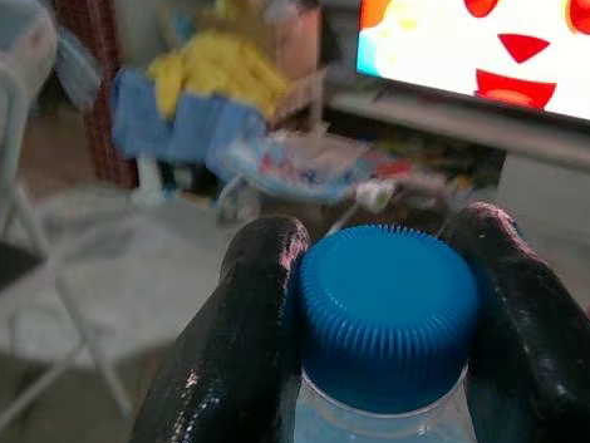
[INFO] the spot at <93, 339> depth value: 0.941 m
[INFO] d(the spot at <93, 339>, the spot at <30, 24>): 0.543 m
[INFO] the spot at <362, 414> depth estimate: 0.077 m
[INFO] the spot at <386, 354> distance from lens: 0.068 m
[INFO] more distant: the spot at <30, 24> or the spot at <313, 295>: the spot at <30, 24>
[INFO] est. distance the spot at <301, 231> to the spot at <313, 295>: 0.015 m
[INFO] the spot at <301, 231> distance from viewpoint: 0.087 m
[INFO] Euclidean the spot at <386, 354>–the spot at <362, 414>: 0.015 m
